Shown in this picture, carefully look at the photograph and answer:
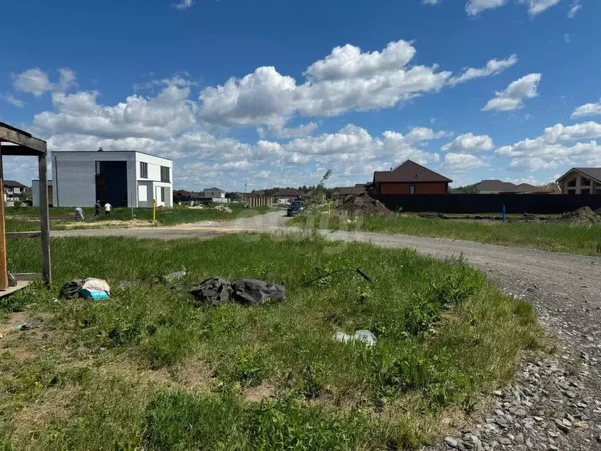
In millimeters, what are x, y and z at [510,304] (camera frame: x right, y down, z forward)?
(3050, 1147, 5602)

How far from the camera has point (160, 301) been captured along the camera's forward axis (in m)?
5.55

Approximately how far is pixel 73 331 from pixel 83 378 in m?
1.33

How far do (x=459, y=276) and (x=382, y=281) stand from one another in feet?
4.07

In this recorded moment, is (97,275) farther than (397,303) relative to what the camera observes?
Yes

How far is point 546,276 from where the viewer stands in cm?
824

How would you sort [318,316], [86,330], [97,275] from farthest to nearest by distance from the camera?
[97,275], [318,316], [86,330]

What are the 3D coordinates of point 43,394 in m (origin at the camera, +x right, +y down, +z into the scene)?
(-1.99, 1.31, 2.98)

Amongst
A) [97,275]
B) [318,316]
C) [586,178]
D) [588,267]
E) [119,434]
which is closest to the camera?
[119,434]

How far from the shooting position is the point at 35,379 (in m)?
3.18

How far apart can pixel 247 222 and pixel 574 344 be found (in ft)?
67.3

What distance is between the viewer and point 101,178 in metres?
47.9

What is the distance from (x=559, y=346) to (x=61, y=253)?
8919mm

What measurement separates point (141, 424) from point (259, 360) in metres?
1.24

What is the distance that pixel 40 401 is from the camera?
291 cm

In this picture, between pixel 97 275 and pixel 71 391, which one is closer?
pixel 71 391

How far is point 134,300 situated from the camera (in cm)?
550

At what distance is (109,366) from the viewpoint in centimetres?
356

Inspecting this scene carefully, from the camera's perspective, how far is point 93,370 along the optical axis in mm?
3408

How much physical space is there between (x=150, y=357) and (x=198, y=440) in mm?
1477

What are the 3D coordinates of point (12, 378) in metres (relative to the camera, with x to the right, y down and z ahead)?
(-2.40, 1.27, 3.21)

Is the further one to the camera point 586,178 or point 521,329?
point 586,178

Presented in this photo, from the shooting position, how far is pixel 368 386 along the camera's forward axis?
3.34 metres
